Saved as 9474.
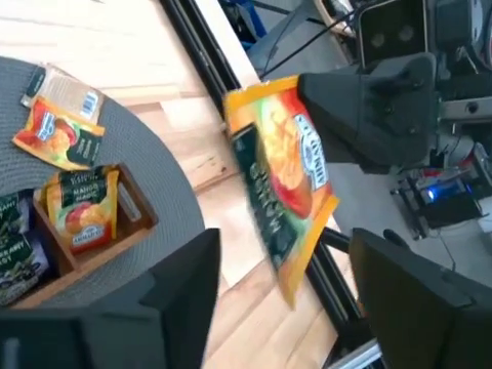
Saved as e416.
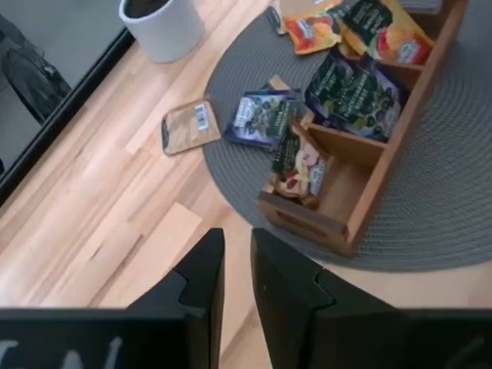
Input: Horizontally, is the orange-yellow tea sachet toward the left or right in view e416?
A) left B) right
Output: B
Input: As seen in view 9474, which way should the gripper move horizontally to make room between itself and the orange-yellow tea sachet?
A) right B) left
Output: A
